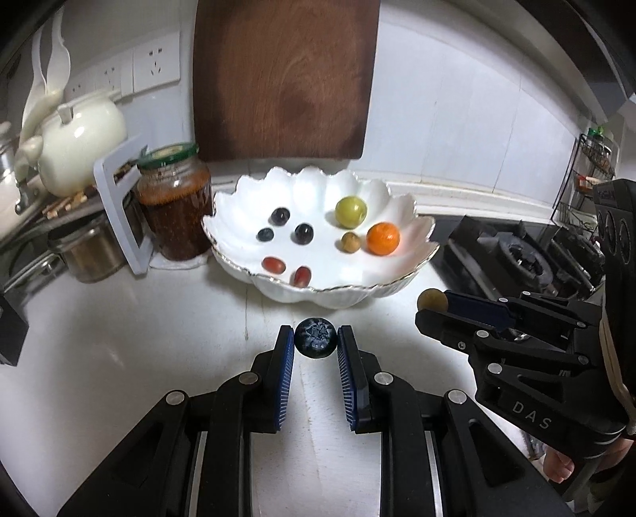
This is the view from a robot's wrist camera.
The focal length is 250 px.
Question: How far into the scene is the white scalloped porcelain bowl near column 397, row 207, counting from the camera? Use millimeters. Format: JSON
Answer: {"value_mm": 348}

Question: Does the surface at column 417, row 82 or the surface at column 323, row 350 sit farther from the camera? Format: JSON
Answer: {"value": "surface at column 417, row 82"}

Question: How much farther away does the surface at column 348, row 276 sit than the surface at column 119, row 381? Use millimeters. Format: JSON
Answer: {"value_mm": 123}

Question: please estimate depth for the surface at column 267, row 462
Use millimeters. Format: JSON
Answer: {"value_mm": 143}

